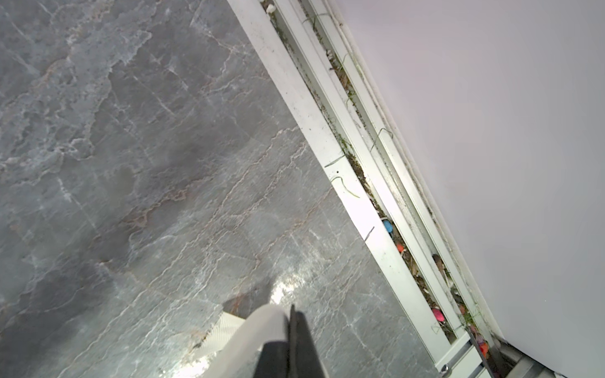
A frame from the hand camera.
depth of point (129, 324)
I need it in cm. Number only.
15.2
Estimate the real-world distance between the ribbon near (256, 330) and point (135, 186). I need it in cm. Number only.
10.8
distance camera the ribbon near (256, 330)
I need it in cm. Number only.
17.7
